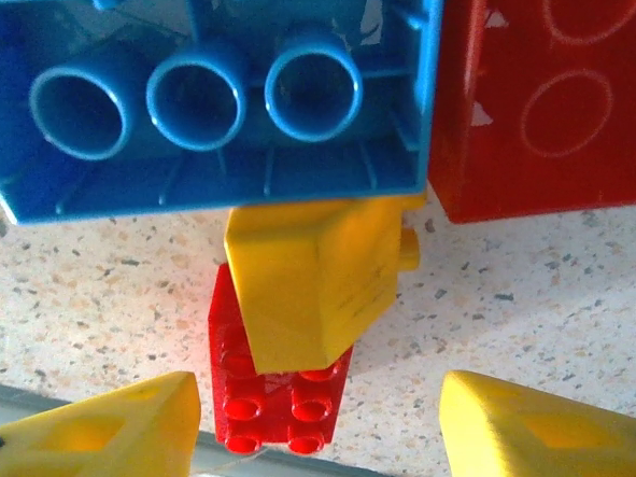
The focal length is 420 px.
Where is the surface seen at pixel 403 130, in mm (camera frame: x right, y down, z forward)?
(13, -16, 63)

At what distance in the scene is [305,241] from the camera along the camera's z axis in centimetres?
6.1

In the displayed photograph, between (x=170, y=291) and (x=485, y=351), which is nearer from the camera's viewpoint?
(x=170, y=291)

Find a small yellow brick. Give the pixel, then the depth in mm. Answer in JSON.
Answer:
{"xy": [311, 279], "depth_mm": 65}

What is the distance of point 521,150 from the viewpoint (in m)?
0.061

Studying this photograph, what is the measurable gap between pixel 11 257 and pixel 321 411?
82mm

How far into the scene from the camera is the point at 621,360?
132mm

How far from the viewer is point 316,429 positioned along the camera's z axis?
0.351ft

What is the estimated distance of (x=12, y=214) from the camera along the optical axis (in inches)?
2.46

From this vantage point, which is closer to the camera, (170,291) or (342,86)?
(342,86)

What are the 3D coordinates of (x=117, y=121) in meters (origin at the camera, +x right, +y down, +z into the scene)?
(-0.031, -0.018, 0.063)

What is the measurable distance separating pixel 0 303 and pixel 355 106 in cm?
10.5

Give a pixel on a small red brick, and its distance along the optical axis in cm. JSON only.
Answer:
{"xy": [272, 404], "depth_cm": 10.1}

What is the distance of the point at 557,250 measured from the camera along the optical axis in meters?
0.104

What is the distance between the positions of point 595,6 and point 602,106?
1.3 centimetres

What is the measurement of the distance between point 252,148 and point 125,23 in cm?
2.7

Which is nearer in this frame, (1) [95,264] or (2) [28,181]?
(2) [28,181]

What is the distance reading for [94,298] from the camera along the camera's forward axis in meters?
0.107

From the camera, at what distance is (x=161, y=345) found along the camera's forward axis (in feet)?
0.388
